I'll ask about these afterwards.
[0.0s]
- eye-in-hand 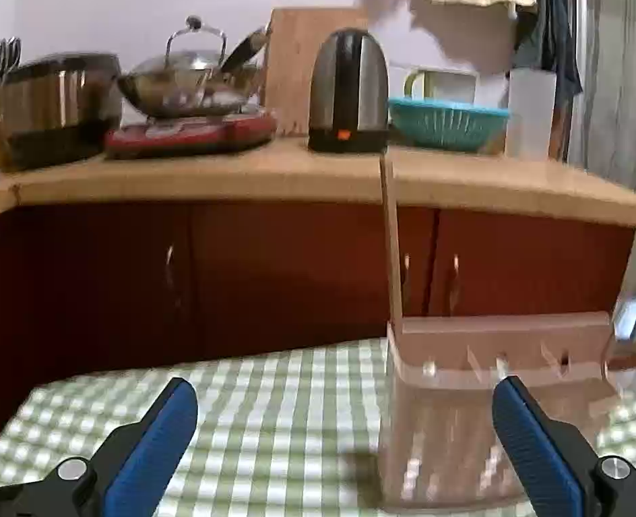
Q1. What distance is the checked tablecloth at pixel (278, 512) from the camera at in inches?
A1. 10.9in

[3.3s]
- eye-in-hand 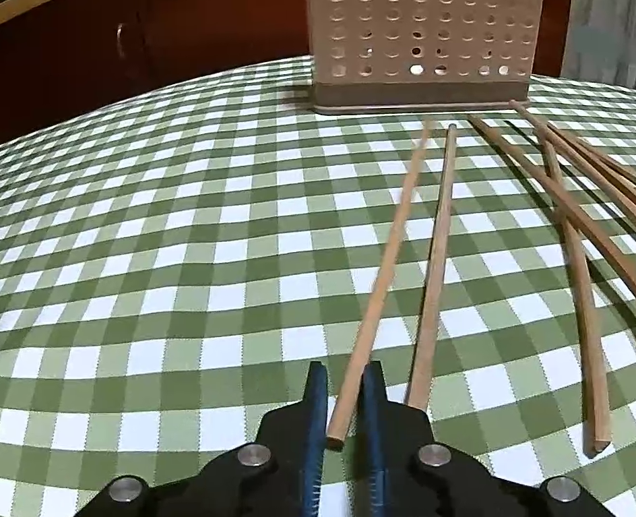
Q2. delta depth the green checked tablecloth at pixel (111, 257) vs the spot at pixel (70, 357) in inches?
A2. 1.9in

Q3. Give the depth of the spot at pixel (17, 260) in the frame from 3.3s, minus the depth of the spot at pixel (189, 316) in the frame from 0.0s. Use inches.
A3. -18.4in

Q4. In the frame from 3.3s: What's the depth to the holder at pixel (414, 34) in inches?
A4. 10.1in

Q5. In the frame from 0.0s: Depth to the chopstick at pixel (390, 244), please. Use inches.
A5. 9.8in

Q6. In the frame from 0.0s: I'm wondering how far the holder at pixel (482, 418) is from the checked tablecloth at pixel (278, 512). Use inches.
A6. 6.8in

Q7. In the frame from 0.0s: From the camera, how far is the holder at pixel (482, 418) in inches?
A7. 8.8in

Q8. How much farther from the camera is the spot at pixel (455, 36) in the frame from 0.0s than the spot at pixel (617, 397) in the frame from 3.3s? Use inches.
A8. 33.2in

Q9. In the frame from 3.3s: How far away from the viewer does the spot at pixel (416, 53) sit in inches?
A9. 10.5in

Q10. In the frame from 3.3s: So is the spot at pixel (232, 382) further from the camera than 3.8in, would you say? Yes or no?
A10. yes

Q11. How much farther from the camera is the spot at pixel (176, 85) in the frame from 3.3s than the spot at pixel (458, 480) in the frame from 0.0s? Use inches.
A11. 8.4in

